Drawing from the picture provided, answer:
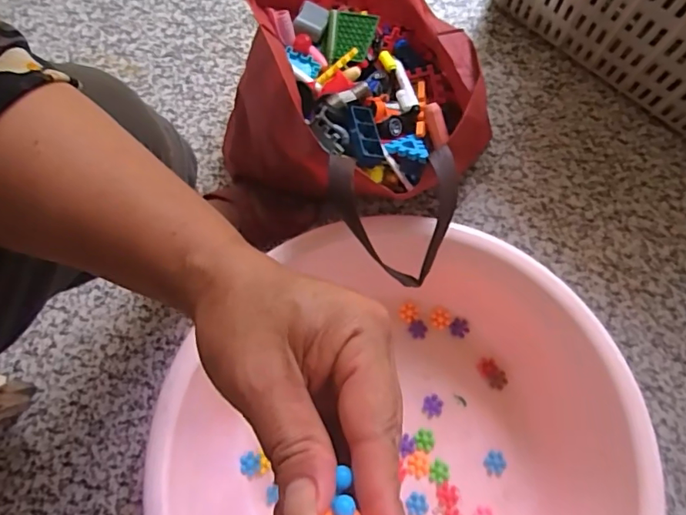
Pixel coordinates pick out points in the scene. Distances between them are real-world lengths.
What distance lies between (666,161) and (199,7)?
2.671 ft

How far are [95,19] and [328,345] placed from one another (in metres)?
0.91

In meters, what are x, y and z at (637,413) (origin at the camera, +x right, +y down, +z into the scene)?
(0.302, 0.158, 0.544)

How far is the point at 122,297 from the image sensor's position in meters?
0.73

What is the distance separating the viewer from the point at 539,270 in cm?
55.6

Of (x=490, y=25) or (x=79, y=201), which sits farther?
(x=490, y=25)

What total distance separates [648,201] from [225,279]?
760 mm

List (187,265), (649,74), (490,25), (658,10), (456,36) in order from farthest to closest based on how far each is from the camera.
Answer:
(490,25), (649,74), (658,10), (456,36), (187,265)

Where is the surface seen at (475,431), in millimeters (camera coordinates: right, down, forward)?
(171, 222, 689)

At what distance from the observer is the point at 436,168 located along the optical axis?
484mm

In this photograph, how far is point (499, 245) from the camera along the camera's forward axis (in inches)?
22.36

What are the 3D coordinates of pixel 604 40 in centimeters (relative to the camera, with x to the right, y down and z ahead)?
(38.3, -31.8, 72.1)

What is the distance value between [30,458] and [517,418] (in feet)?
2.04

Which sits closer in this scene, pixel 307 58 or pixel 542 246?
pixel 307 58

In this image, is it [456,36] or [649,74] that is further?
[649,74]

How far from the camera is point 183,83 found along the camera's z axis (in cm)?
82.2

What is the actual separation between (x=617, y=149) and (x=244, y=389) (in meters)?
0.79

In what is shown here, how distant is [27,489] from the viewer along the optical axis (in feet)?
2.21

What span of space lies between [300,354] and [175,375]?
14.70 inches

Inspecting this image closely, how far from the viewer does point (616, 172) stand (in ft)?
2.57

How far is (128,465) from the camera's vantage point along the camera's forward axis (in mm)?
678

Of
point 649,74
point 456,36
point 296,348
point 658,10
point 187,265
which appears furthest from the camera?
point 649,74

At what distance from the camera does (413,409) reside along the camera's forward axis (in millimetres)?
696
